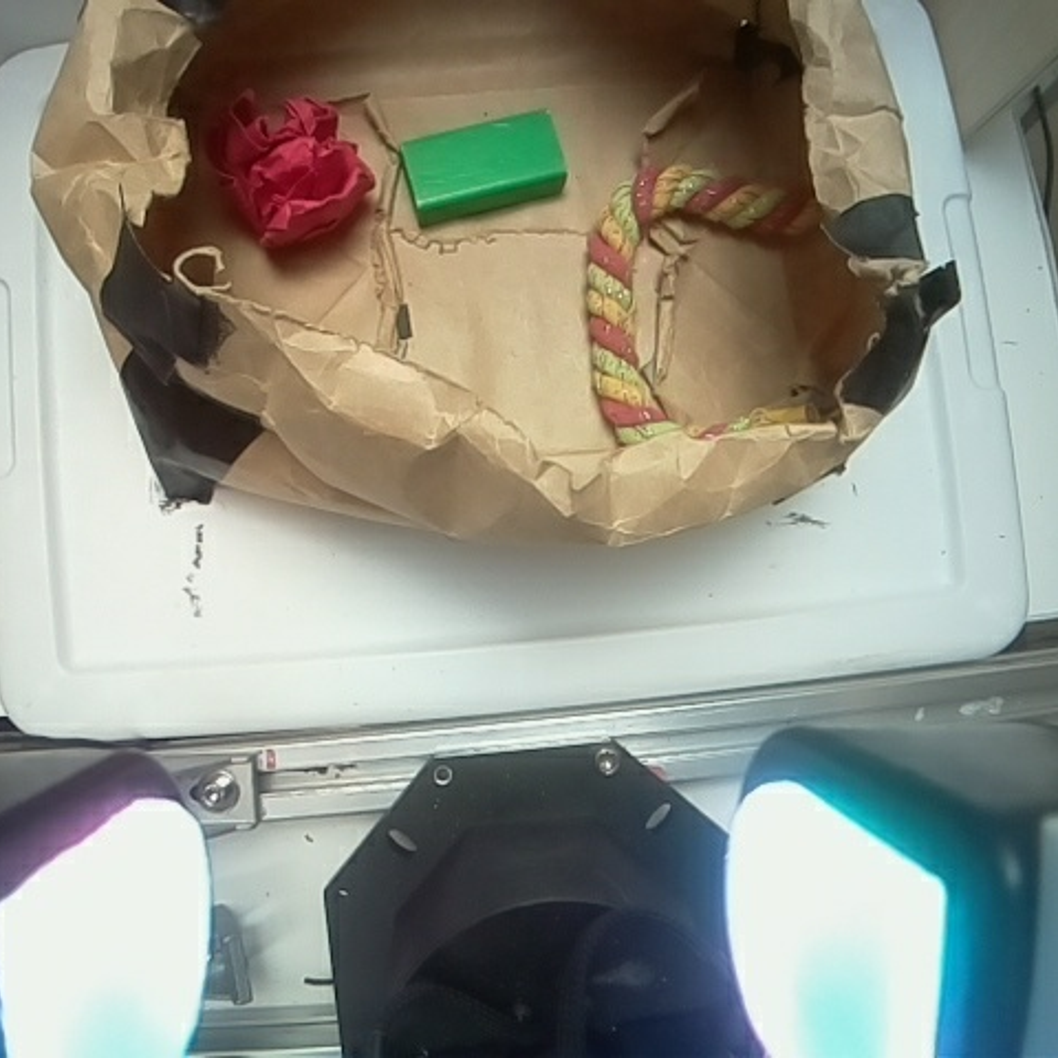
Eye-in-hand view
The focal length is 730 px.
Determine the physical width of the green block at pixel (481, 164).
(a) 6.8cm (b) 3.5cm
b
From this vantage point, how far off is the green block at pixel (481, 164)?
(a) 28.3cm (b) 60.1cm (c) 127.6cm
a
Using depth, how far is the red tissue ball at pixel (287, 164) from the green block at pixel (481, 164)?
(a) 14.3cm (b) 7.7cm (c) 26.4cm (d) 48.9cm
b
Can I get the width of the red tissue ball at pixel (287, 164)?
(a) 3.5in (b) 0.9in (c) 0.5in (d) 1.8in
d
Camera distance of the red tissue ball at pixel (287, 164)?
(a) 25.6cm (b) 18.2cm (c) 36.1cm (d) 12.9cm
a
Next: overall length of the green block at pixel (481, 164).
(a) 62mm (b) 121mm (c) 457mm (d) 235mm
a
